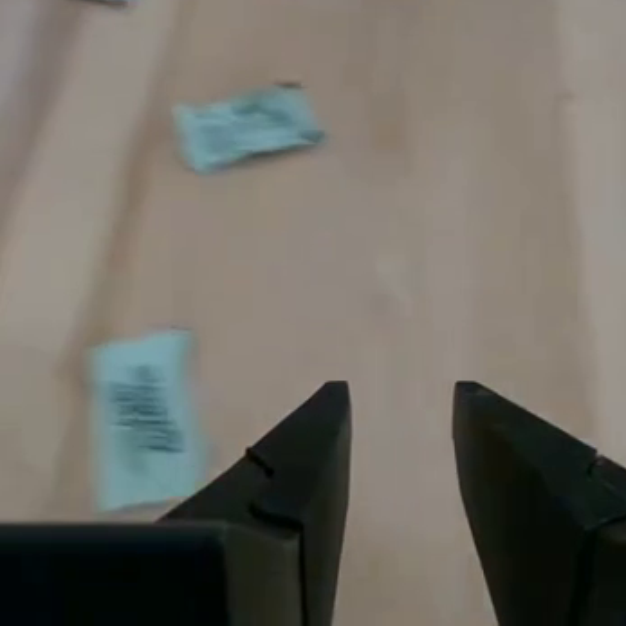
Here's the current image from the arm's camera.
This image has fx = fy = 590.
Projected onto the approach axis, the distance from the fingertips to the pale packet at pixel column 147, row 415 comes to 0.082 meters.
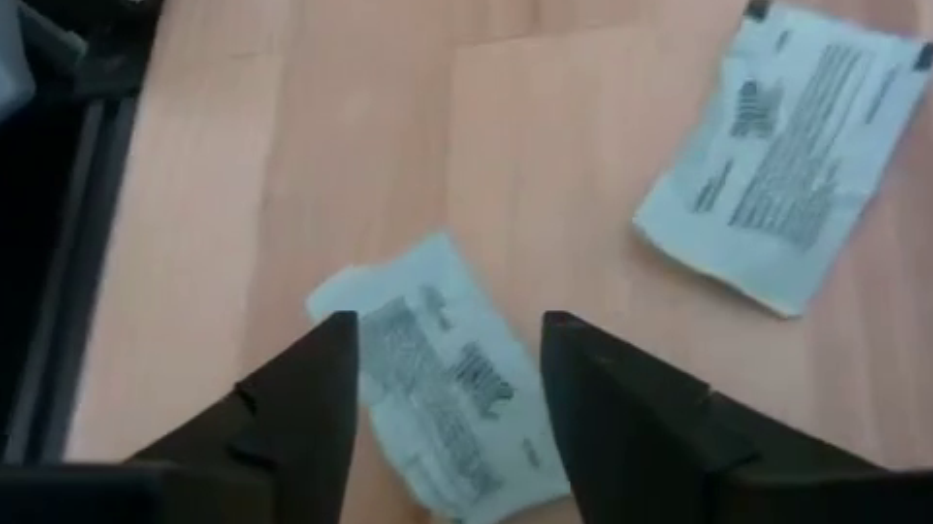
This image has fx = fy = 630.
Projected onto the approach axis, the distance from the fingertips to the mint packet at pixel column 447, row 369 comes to 0.014 meters.
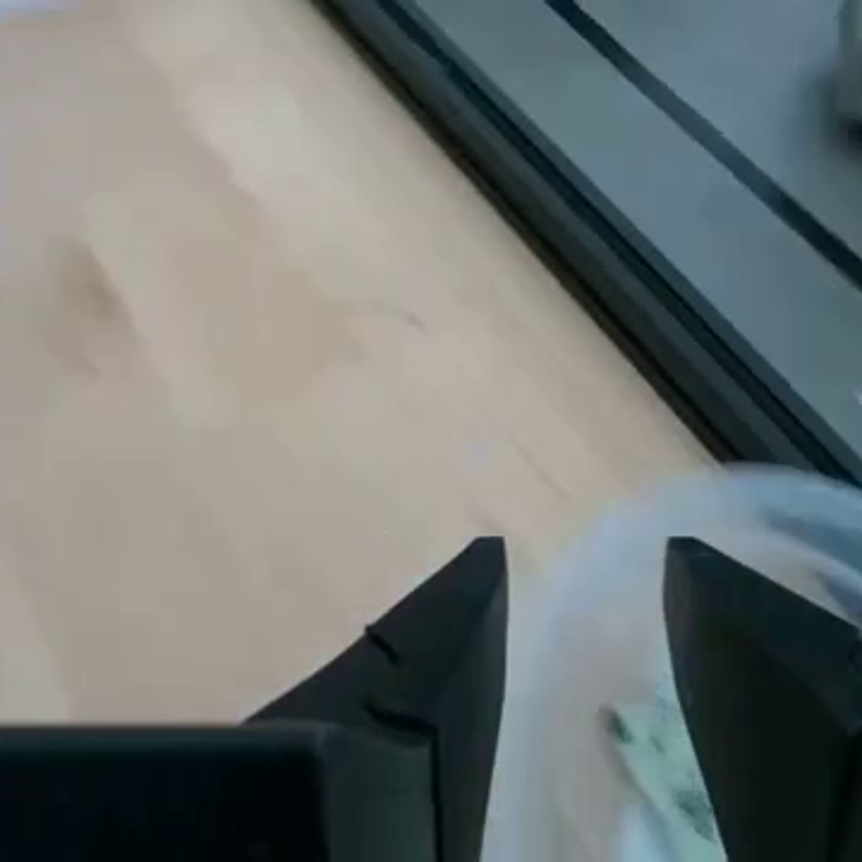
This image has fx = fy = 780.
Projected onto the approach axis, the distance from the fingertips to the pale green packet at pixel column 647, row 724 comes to 0.036 meters.
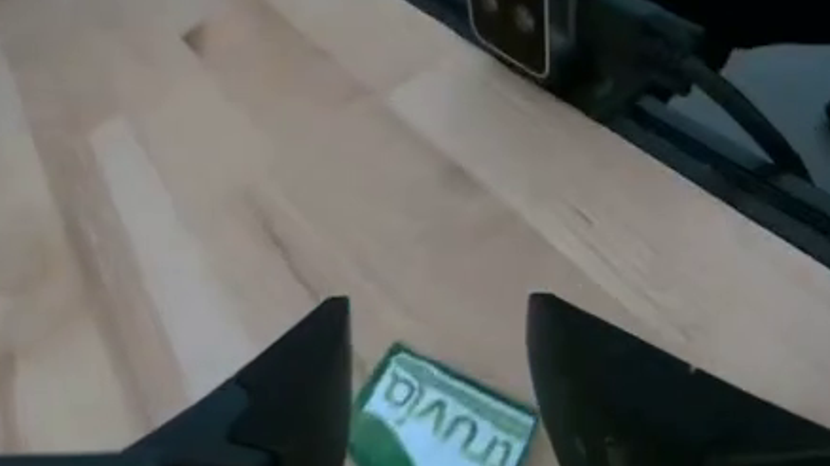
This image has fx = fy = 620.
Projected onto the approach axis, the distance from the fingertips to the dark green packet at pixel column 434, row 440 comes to 0.037 meters.
